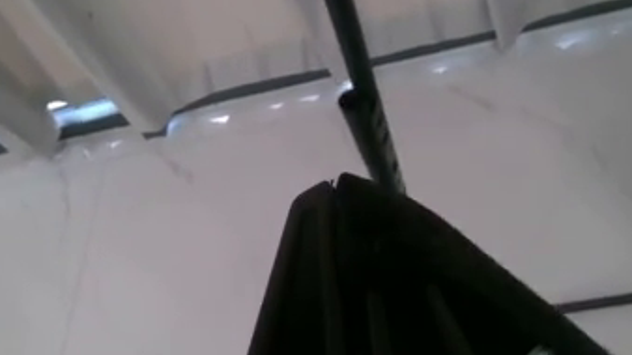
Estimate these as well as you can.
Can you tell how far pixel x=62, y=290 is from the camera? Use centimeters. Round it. Approximately 140cm.
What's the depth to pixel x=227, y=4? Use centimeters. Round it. Approximately 139cm.
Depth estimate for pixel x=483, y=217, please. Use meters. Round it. Approximately 1.22m.
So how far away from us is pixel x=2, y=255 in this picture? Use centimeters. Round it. Approximately 151cm.
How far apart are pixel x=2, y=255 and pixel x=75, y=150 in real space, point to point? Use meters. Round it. Approximately 0.34m.
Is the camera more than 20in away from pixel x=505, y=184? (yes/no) Yes.
